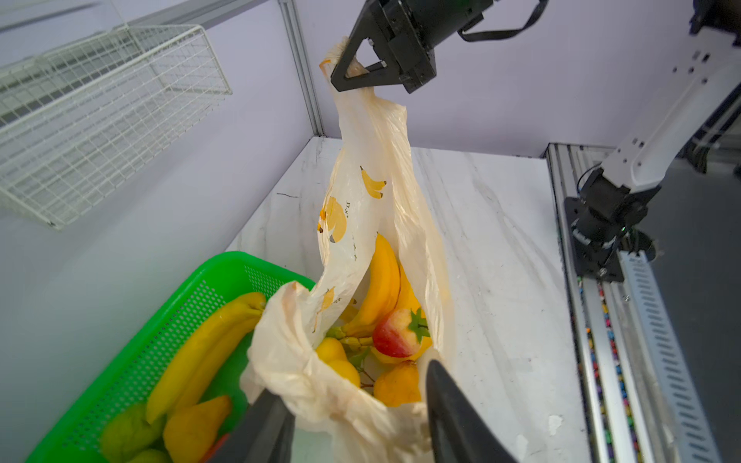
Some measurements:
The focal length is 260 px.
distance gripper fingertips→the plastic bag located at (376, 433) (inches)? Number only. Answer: 0.6
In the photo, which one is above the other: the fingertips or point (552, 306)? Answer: point (552, 306)
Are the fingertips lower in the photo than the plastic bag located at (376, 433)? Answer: no
